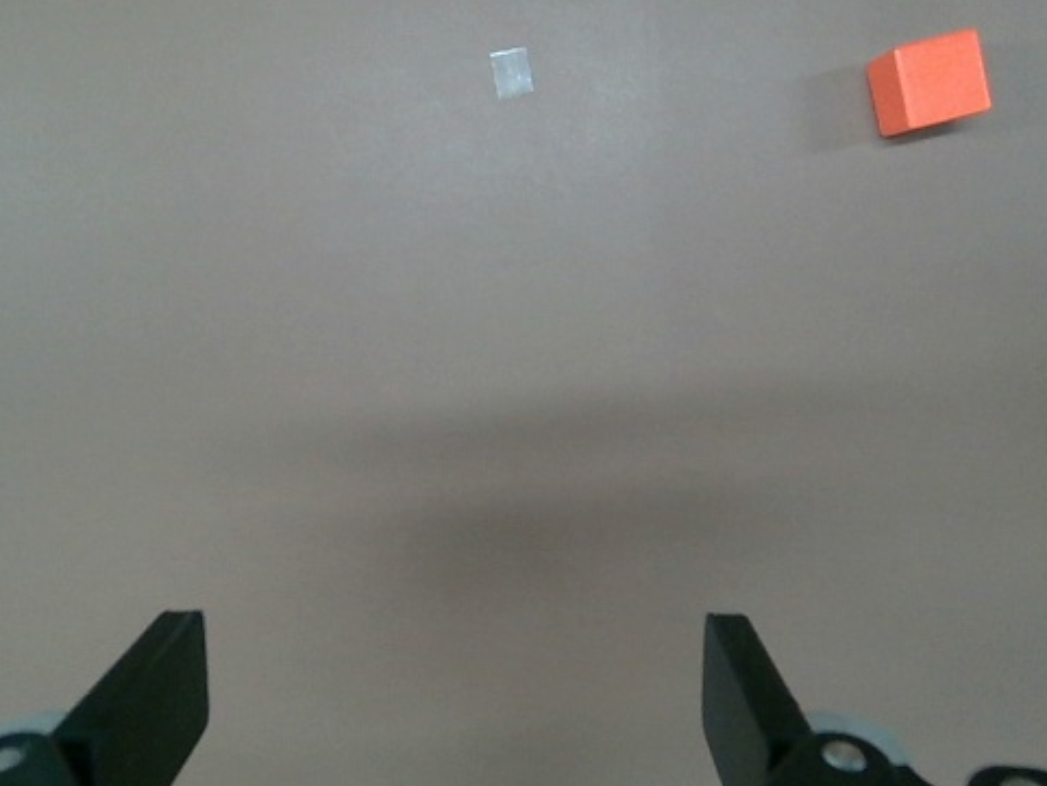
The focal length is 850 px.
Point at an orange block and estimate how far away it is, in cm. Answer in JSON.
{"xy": [928, 83], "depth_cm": 50.1}
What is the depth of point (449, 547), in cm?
58.5
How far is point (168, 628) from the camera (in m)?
0.140
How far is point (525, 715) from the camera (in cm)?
59.3
